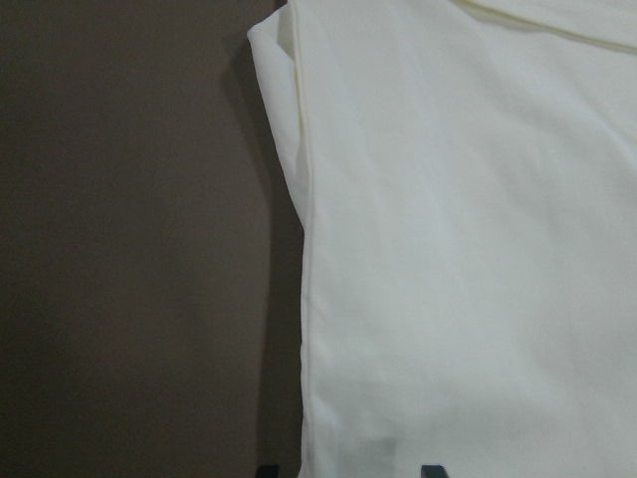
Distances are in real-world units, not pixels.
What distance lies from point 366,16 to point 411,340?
6.24 inches

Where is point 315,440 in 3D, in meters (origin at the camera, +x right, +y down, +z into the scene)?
(-0.001, 0.073, 0.170)

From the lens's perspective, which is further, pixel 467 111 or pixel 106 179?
pixel 467 111

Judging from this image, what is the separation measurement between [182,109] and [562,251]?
0.19 meters

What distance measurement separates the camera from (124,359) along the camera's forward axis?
163 mm

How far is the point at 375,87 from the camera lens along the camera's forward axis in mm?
220

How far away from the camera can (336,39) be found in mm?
222

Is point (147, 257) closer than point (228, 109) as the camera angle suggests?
Yes

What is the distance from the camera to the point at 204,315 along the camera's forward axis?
17.4 centimetres

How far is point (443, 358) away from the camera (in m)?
0.19

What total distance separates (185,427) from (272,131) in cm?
12.2

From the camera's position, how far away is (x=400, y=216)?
20.7cm

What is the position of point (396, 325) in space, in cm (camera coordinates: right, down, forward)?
(3.2, 3.5, 19.2)

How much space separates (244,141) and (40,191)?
8.0 centimetres

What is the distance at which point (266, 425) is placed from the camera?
170 mm

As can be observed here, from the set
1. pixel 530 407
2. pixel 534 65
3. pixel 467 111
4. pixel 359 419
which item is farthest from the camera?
pixel 534 65

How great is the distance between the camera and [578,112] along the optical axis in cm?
25.5

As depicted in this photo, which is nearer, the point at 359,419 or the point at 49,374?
the point at 49,374

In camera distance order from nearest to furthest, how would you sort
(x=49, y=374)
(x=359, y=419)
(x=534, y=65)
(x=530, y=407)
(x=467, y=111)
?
1. (x=49, y=374)
2. (x=359, y=419)
3. (x=530, y=407)
4. (x=467, y=111)
5. (x=534, y=65)

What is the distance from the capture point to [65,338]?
0.526ft

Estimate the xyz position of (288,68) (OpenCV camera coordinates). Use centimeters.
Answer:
(-1.4, -7.7, 20.5)

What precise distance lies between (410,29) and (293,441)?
0.658 feet

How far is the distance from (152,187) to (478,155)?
152 millimetres
